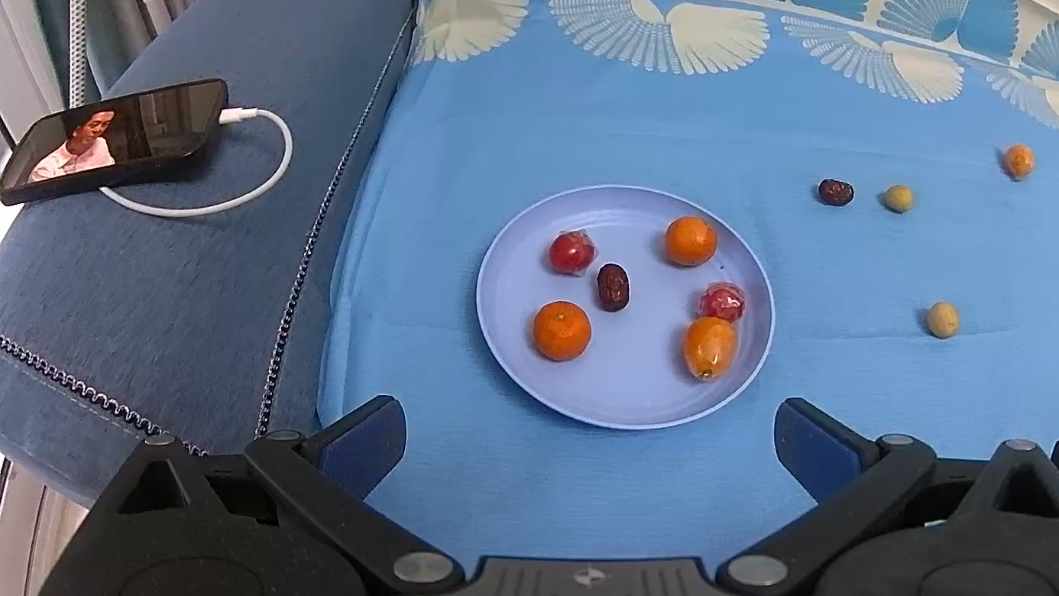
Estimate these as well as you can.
Prompt: Do you know how wide the pale blue plate is? Roughly is fine.
Response: 197 millimeters

Prompt: The pale blue plate or the small orange fruit: which one is farther away from the camera?
Response: the small orange fruit

Prompt: Is the dark date or the phone the nearer one?
Response: the phone

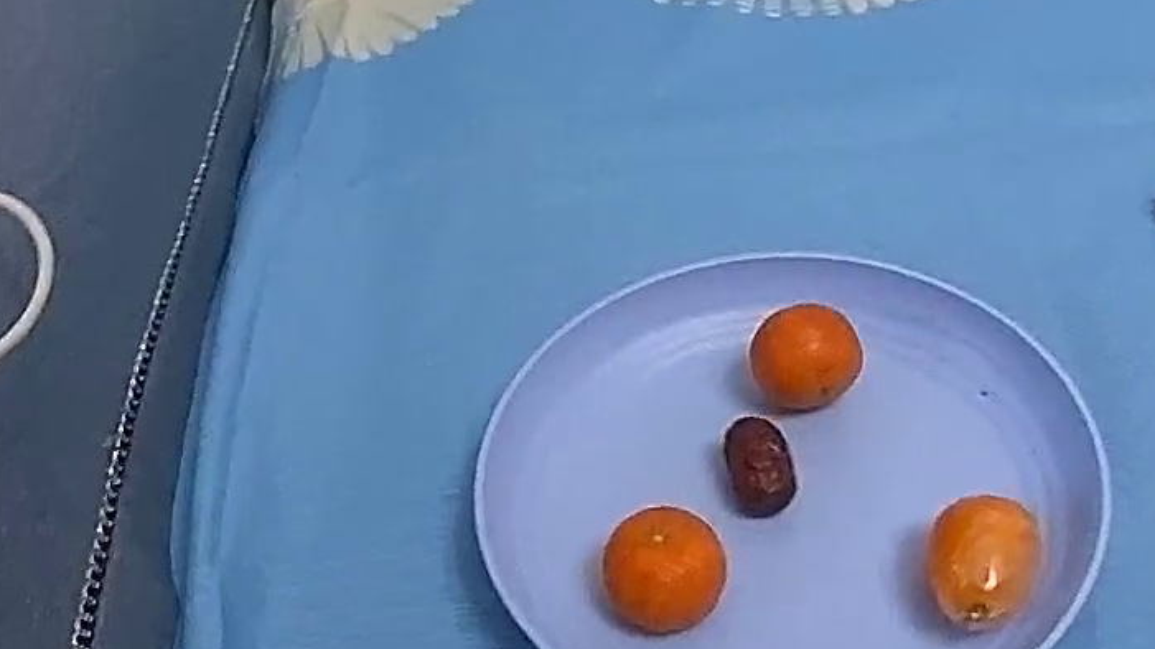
Prompt: Do you know how wide the wrapped orange fruit is? Roughly is fine.
Response: 35 millimeters

Prompt: The dark date or the blue sheet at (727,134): which one is farther away from the camera?
Response: the blue sheet

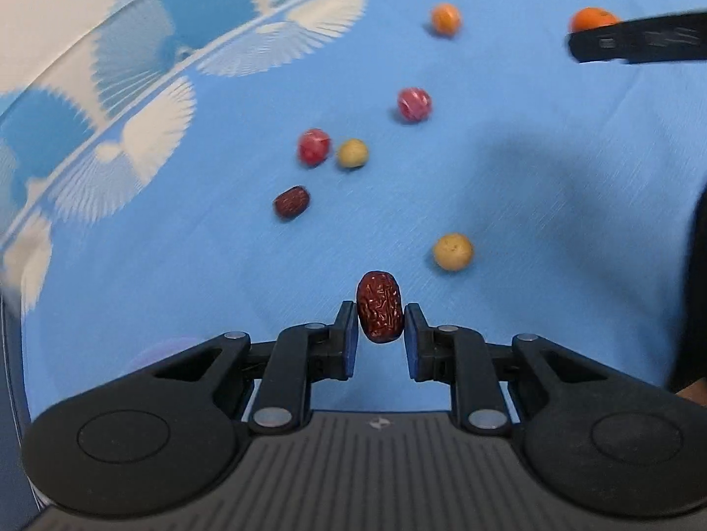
Prompt: Do you know how wide the pink-red fruit at (414,103) is? Roughly is fine.
Response: 31 millimeters

Prompt: The yellow round fruit at (452,251) or the pink-red fruit at (414,103): which one is farther away from the camera?
Response: the pink-red fruit

